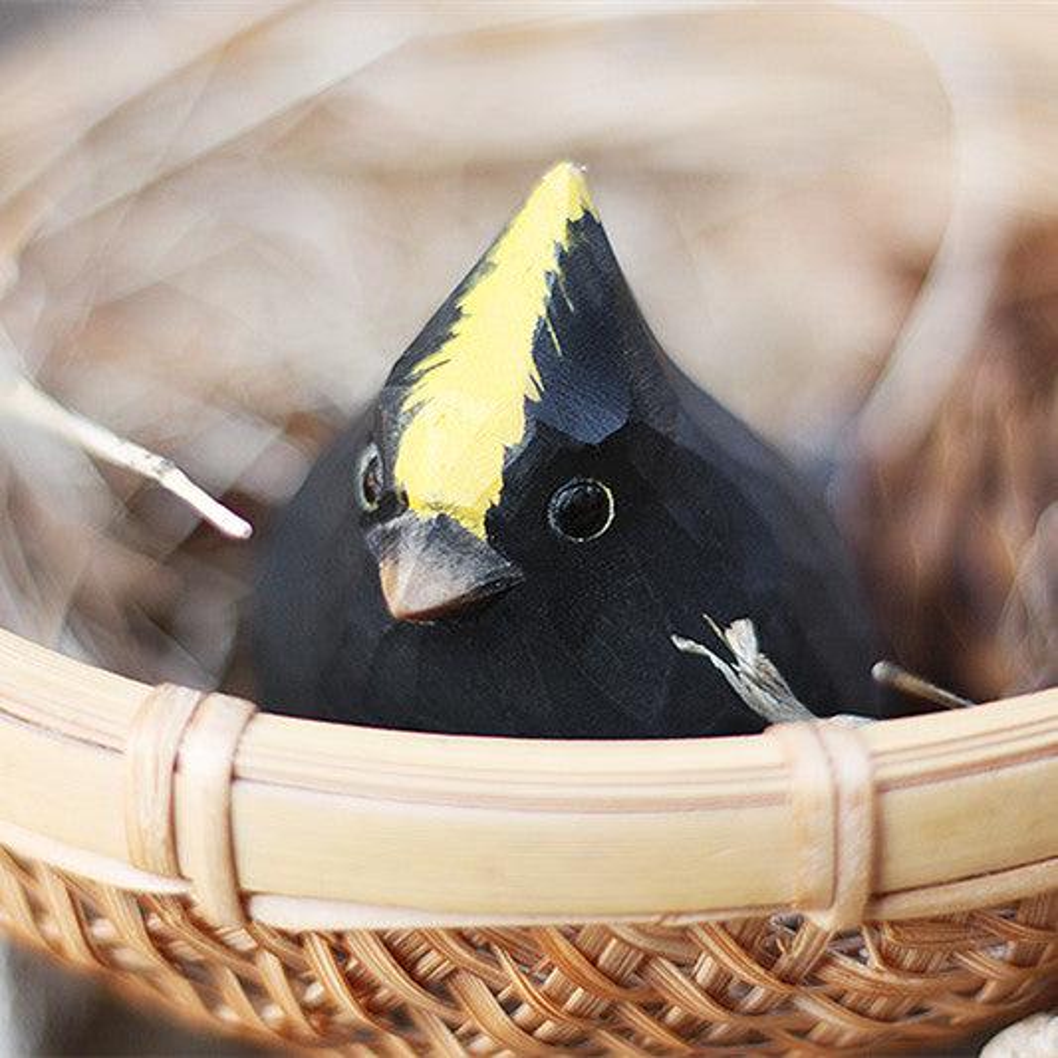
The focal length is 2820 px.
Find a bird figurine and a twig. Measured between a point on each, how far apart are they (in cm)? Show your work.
Bird figurine: at (552, 527), depth ≈ 20.4 cm
Twig: at (751, 671), depth ≈ 21.3 cm
Gap across the image ≈ 1.9 cm
Depth gap = 21.3 - 20.4 = 0.9 cm
Total distance = √(gap across the image² + depth gap²) = √(1.9² + 0.9²) = 2.1 cm
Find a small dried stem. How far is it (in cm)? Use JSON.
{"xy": [916, 685], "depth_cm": 22.3}
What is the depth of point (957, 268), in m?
0.26
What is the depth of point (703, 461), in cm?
21.4
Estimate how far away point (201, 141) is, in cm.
27.8
